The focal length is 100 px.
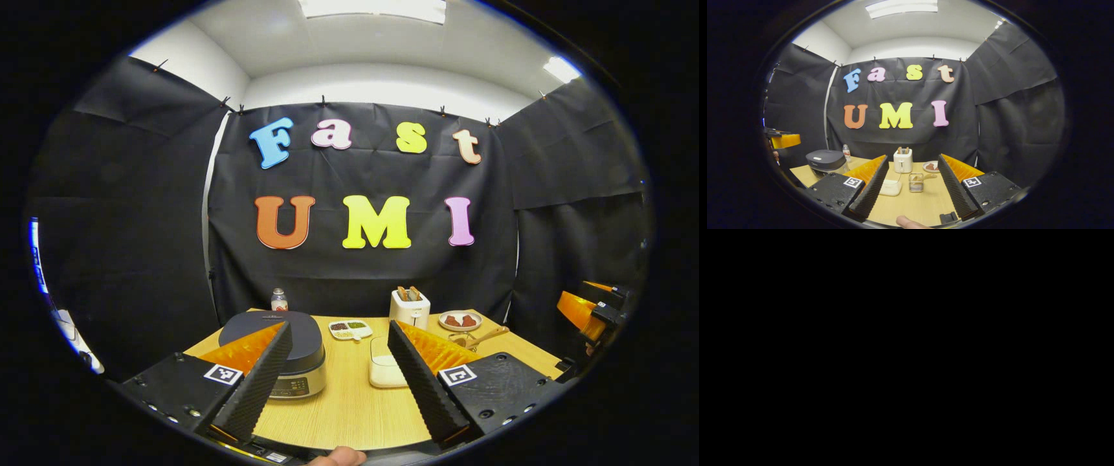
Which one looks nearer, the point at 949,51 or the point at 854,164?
the point at 854,164

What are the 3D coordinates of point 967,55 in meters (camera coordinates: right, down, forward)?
(0.975, -1.215, 1.275)

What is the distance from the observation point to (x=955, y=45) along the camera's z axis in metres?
1.385

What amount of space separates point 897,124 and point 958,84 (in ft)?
2.928

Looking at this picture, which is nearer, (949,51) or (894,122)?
(894,122)

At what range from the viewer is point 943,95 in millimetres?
1090

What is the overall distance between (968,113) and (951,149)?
48.0 centimetres

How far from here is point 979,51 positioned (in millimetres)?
794

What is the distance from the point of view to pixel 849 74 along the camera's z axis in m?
1.067

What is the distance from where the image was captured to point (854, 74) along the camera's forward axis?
1.075 meters

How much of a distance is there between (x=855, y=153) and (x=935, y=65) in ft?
5.226

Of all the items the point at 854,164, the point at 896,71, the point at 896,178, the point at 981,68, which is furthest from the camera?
the point at 896,71

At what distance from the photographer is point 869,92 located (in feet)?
3.562

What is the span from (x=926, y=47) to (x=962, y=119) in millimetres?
1491

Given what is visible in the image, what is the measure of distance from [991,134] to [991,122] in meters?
0.137

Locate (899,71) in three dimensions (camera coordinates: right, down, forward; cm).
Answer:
(-15.2, -64.4, 118.2)

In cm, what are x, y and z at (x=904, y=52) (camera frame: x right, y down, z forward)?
(-12.4, -119.6, 136.1)

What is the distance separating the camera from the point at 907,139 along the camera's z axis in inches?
39.67

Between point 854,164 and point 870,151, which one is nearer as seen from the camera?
point 854,164

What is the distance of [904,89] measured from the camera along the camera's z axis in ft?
3.732

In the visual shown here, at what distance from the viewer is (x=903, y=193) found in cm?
37.1

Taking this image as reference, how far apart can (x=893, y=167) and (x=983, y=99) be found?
1149 millimetres

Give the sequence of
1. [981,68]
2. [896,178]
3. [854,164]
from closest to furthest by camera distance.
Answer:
[896,178] < [854,164] < [981,68]
